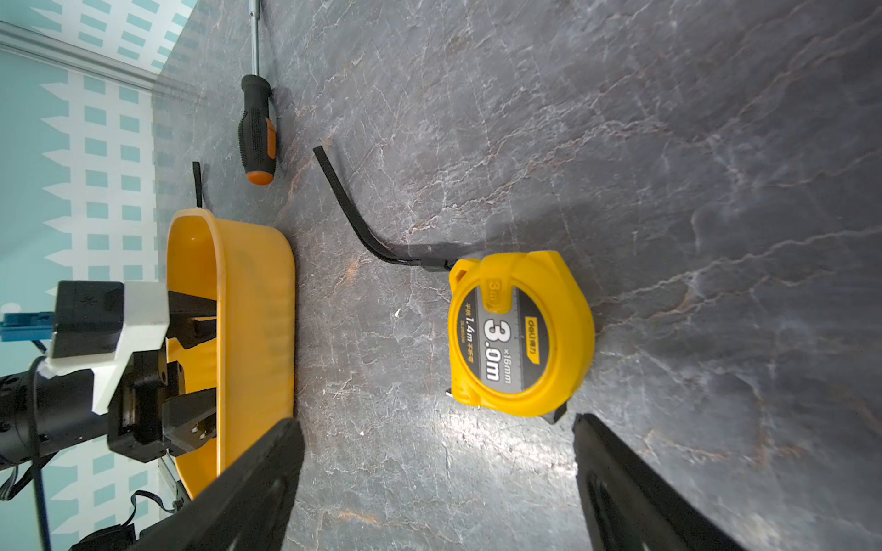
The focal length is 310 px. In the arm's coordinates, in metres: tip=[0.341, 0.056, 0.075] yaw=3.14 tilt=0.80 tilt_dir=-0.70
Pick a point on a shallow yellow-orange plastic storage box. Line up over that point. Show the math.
Shallow yellow-orange plastic storage box: at (257, 310)
Spot straight below the gripper: (493, 403)
Error right in the image: about -0.206 m
Error up in the image: about 0.020 m
Image right, in the arm's axes = (cos(yaw), sin(yaw)) = (cos(3.14), sin(3.14)) = (-1.000, 0.002)
Image up, in the arm's axes = (-sin(yaw), cos(yaw)) = (-0.002, -1.000)
Move = error right * image right + error up * image up = -0.206 * (-1.000, 0.002) + 0.020 * (-0.002, -1.000) = (0.206, -0.020) m
Target = tip + move = (0.341, 0.056) + (0.206, -0.020) = (0.547, 0.036) m
Distance to move = sqrt(0.206^2 + (-0.020)^2) = 0.207 m
Lined up before the move (within 0.02 m)? 0.207 >= 0.02, so no
